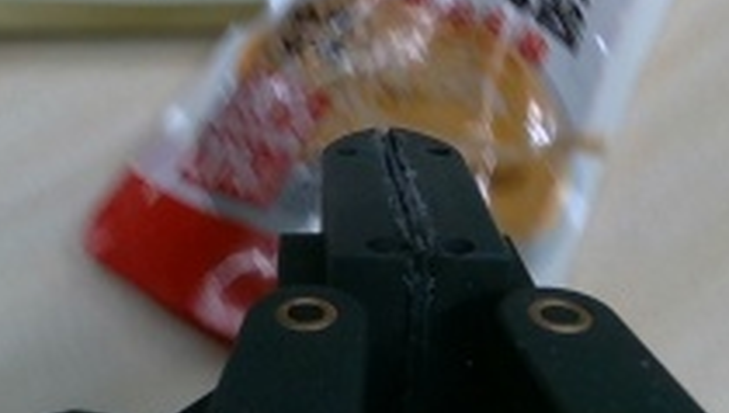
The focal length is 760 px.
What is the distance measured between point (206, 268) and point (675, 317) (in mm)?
104

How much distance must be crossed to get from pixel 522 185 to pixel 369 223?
0.082 m

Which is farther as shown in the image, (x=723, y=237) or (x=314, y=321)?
(x=723, y=237)

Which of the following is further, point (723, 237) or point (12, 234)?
point (723, 237)

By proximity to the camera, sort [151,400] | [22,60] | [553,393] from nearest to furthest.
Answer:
1. [553,393]
2. [151,400]
3. [22,60]

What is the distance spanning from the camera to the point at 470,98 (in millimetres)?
163

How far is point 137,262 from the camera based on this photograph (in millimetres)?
149

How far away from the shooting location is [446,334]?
3.16 inches

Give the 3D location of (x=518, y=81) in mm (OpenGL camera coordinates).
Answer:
(34, 28, -169)

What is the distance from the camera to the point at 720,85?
200mm

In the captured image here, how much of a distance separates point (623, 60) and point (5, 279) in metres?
0.153

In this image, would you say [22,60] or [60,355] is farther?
[22,60]

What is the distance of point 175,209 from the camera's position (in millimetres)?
151

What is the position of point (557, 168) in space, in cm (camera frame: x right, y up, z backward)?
(4.2, 0.9, -16.9)

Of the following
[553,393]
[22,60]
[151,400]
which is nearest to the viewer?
[553,393]

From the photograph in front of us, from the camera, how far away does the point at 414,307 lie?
8.0cm

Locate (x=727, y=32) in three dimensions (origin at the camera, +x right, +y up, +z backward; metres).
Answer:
(0.098, 0.048, -0.207)

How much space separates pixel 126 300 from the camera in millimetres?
155

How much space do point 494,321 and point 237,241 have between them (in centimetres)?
8.3

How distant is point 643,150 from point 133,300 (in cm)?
12.5

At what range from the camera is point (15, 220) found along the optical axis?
0.157 m

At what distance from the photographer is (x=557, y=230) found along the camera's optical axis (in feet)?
0.553

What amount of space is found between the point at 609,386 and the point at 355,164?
0.054m
